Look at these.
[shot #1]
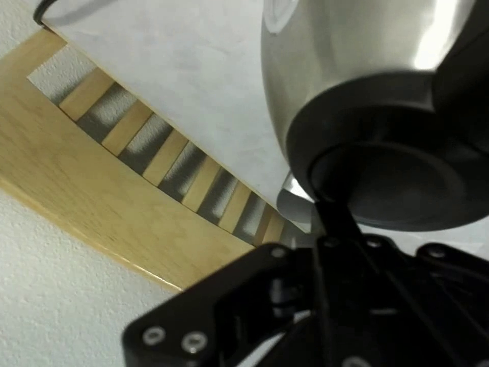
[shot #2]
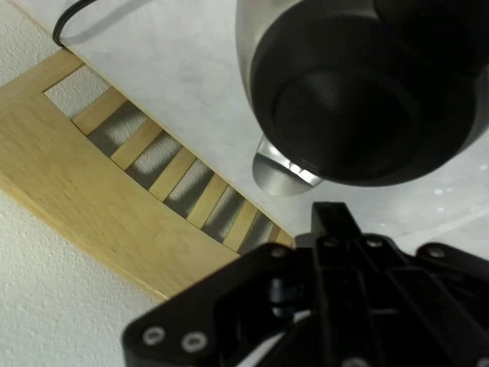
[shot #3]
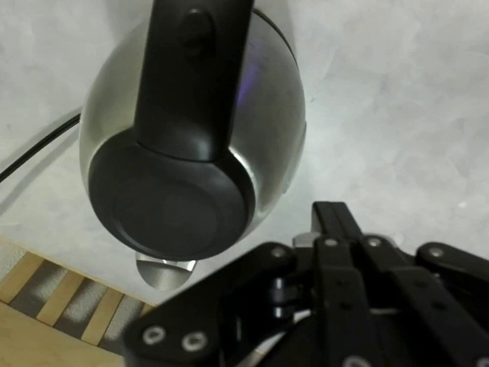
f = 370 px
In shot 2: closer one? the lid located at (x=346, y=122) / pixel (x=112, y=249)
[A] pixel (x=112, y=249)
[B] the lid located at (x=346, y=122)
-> [B] the lid located at (x=346, y=122)
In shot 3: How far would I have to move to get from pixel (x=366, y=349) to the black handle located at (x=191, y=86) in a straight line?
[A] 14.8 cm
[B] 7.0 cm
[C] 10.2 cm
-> [C] 10.2 cm
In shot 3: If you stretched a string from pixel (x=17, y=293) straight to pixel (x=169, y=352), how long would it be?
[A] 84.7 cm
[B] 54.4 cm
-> [B] 54.4 cm
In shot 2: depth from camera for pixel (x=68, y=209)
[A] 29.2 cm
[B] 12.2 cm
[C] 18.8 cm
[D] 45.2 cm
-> [D] 45.2 cm
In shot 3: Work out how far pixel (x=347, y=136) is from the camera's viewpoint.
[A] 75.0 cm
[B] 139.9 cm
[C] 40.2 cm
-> [C] 40.2 cm
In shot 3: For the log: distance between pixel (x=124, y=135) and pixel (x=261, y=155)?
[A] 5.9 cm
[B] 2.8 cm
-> [A] 5.9 cm
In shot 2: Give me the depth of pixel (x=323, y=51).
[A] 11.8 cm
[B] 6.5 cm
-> [A] 11.8 cm
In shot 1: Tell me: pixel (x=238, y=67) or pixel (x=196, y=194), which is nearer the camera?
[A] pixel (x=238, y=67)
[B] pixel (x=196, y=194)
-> [A] pixel (x=238, y=67)
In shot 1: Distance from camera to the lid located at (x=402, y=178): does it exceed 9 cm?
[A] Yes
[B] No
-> [A] Yes
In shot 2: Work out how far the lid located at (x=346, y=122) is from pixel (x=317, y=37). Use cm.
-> 3.1 cm
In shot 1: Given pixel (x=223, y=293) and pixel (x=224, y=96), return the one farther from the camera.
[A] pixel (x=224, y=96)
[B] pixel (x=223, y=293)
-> [A] pixel (x=224, y=96)
